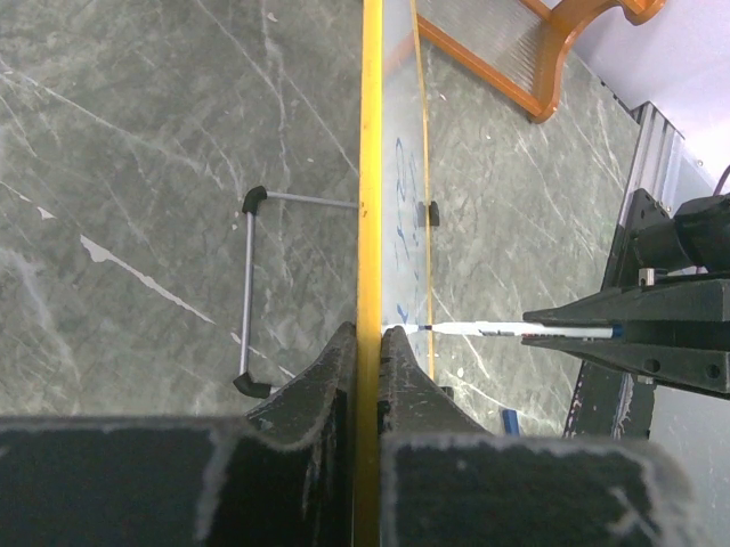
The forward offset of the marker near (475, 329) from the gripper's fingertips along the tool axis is 4.1in.
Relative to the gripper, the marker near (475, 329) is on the right.
